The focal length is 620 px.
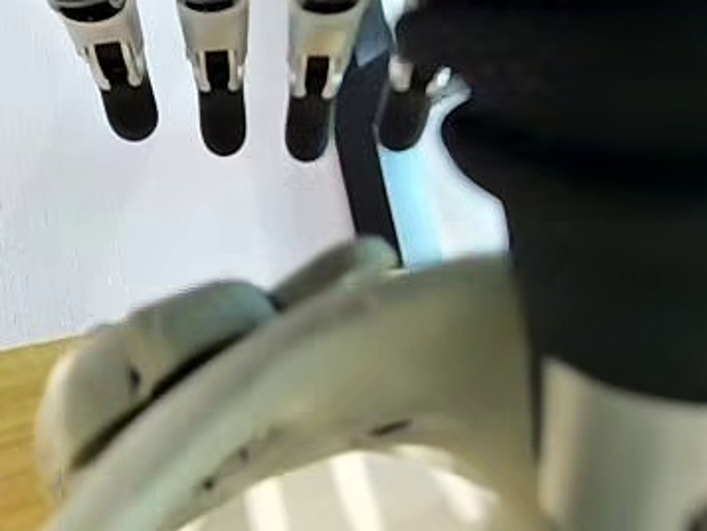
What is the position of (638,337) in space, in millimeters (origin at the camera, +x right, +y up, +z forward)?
(30, -8, 68)

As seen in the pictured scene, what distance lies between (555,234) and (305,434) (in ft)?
0.163

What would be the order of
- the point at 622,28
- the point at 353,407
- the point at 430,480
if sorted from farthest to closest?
the point at 430,480, the point at 353,407, the point at 622,28

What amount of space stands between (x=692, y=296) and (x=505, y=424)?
36 millimetres

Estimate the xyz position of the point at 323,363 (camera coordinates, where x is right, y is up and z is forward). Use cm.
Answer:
(-0.4, -1.4, 8.5)

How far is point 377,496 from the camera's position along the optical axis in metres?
0.148

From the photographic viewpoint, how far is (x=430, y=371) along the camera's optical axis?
8.9 cm

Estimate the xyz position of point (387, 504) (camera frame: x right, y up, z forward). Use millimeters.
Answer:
(7, -55, 146)

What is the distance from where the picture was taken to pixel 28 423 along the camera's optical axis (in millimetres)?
143

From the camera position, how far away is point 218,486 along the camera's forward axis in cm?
9.4

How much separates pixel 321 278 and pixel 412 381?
0.066ft

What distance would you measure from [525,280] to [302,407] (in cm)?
3.7

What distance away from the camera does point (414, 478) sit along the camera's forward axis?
0.146 m

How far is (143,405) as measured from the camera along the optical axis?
0.087 m

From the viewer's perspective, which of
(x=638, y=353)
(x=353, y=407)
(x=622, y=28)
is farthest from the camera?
(x=353, y=407)

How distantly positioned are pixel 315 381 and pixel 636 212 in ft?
0.156

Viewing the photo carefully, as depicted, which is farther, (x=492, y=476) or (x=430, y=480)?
(x=430, y=480)

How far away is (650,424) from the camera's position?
7.4 cm

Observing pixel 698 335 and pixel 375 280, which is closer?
pixel 698 335

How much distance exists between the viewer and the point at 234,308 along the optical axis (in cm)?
8.6

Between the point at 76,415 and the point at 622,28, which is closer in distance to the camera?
the point at 622,28

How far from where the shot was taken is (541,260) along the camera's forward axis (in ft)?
0.227
